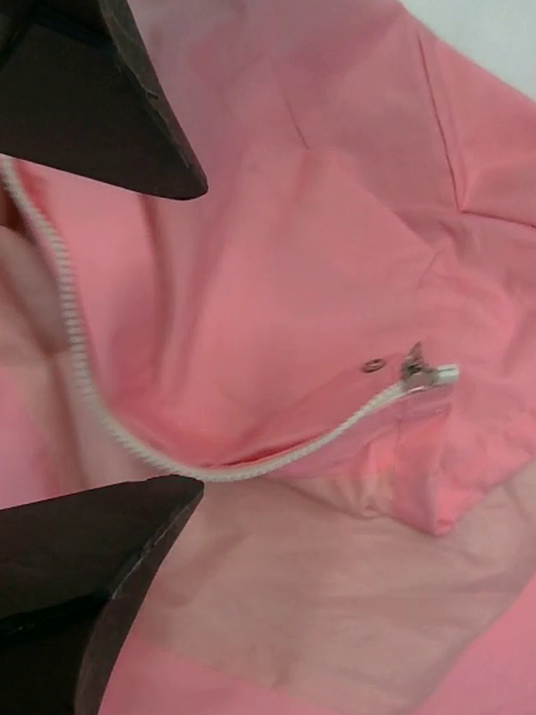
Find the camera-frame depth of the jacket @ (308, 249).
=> Around 0.266 m
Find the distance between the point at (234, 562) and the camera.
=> Around 0.247 m
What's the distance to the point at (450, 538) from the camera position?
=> Around 0.248 m
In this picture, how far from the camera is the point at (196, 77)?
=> Around 0.244 m
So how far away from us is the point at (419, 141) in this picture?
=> Around 0.292 m
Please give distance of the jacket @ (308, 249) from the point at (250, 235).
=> Around 0.030 m
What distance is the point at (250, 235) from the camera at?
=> Around 0.263 m
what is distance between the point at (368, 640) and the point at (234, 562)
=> Around 0.070 m
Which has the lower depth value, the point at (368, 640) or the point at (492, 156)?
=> The point at (368, 640)
